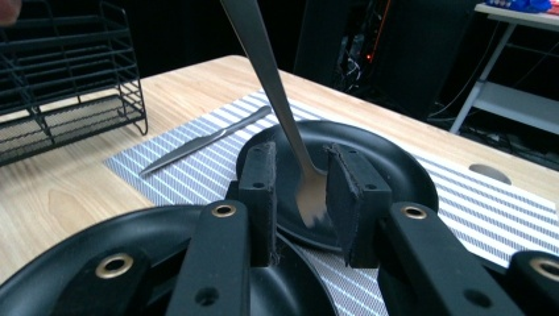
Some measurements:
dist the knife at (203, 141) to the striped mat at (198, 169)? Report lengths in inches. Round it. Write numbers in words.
two inches
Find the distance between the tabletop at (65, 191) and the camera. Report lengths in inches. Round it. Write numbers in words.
eleven inches
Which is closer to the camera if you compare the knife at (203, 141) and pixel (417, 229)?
pixel (417, 229)
